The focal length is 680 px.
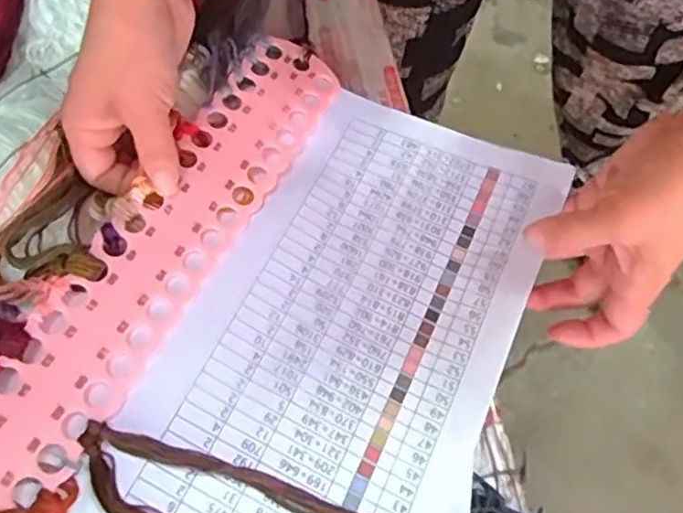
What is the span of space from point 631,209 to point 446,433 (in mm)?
134

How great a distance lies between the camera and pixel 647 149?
327 millimetres

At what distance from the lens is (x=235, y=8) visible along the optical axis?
462 millimetres

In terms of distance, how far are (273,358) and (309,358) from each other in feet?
0.058

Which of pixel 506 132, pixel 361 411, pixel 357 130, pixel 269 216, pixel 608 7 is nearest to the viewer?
pixel 361 411

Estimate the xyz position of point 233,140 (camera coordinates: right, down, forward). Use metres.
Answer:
(-0.061, -0.065, 0.378)

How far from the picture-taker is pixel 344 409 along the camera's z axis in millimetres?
332

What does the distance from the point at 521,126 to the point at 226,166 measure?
2.867ft

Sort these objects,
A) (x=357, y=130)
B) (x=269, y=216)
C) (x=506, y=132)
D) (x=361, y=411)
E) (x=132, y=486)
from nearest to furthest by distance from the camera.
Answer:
(x=132, y=486) → (x=361, y=411) → (x=269, y=216) → (x=357, y=130) → (x=506, y=132)

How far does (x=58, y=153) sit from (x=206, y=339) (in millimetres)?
124

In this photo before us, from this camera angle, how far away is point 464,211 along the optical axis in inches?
15.12

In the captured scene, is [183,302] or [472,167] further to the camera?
[472,167]

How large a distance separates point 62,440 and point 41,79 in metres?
0.194

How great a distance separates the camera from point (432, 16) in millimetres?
563

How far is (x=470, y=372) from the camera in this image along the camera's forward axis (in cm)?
34.1

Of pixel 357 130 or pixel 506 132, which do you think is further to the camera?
pixel 506 132

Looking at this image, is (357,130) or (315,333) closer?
(315,333)

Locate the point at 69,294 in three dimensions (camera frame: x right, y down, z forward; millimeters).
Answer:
(-129, 18, 319)

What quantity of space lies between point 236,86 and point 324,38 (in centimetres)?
10.4

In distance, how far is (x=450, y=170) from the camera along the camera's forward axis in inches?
15.58

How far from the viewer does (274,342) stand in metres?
0.341

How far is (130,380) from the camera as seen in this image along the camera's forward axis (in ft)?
1.029

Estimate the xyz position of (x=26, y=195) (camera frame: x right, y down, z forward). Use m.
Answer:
(-0.156, -0.030, 0.328)
